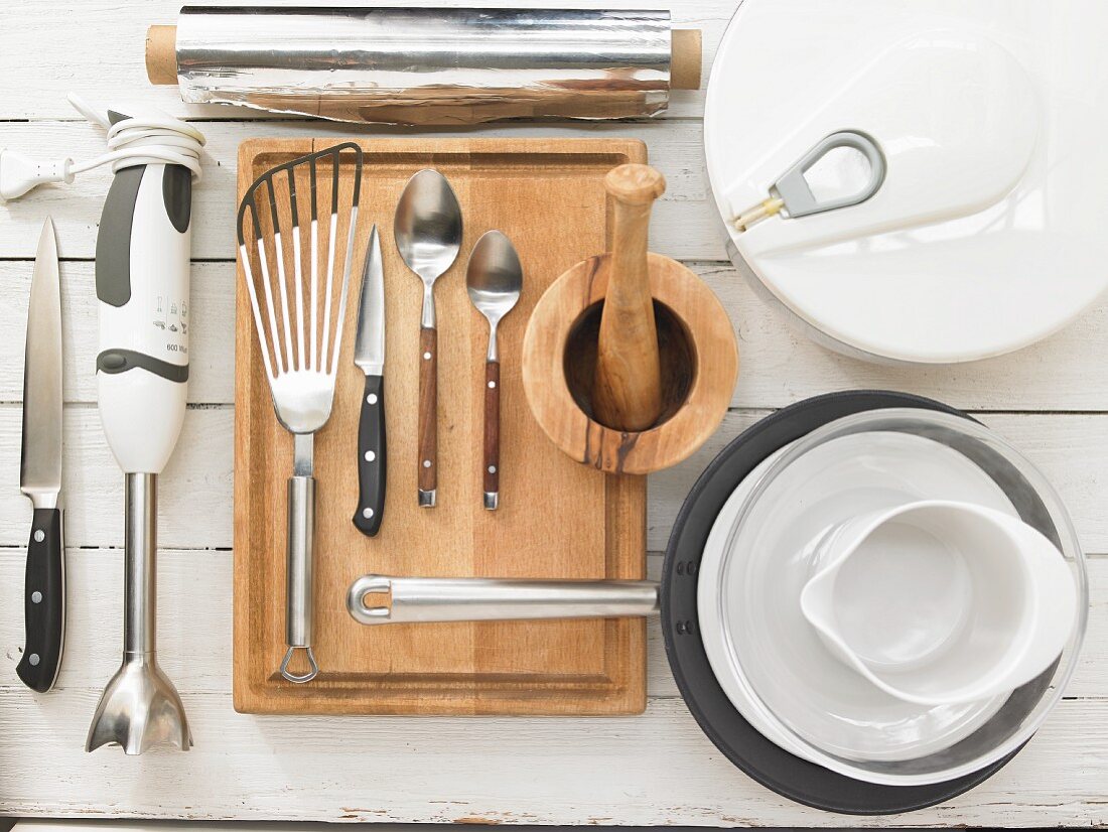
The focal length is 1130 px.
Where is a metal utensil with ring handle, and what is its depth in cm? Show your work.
Position in the image: (300, 351)
Opposite edges: (300, 159), (300, 683)
Size in the image = 683 - 159 = 524 px
Physical size ≈ 33.2 cm
Depth = focal length · physical size / size in the image = 1130 · 33.2 / 524 = 71.6 cm
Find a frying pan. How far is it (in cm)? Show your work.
Position in the image: (686, 611)
Opposite edges: (359, 578), (1046, 678)
Size in the image = √((1046 - 359)² + (678 - 578)²) = 694 px
Physical size ≈ 41.7 cm
Depth = focal length · physical size / size in the image = 1130 · 41.7 / 694 = 67.9 cm
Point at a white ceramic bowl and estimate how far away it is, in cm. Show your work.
Position in the image: (802, 662)
Opposite edges: (839, 772), (892, 412)
Size in the image = √((892 - 839)² + (772 - 412)²) = 364 px
Physical size ≈ 20.0 cm
Depth = focal length · physical size / size in the image = 1130 · 20.0 / 364 = 62.1 cm
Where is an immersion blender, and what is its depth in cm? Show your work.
Position in the image: (143, 395)
Opposite edges: (139, 753), (147, 111)
Size in the image = √((147 - 139)² + (753 - 111)²) = 642 px
Physical size ≈ 40.6 cm
Depth = focal length · physical size / size in the image = 1130 · 40.6 / 642 = 71.5 cm
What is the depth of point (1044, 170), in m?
0.67
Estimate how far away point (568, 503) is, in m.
0.72
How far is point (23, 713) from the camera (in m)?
0.76
